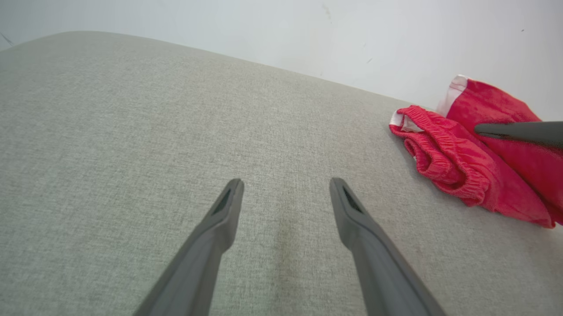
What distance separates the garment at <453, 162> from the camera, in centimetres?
roughly 19.1 centimetres
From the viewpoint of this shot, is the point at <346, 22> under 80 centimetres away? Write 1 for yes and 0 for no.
1
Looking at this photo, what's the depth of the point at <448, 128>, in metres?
roughly 0.208 metres
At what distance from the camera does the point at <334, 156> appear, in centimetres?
roughly 20.8 centimetres
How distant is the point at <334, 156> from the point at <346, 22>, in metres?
roughly 0.503 metres
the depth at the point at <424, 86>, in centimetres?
roughly 67.4 centimetres
